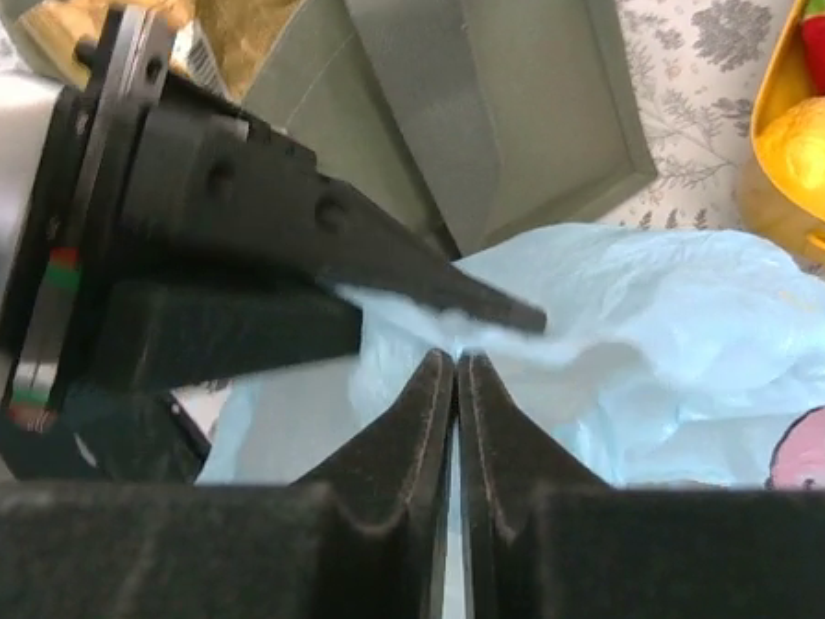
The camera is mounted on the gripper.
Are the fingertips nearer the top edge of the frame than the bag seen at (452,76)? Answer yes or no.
no

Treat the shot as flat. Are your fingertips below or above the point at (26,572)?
above

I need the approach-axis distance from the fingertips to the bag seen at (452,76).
16.1 cm

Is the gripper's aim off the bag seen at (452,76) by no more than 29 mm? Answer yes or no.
no

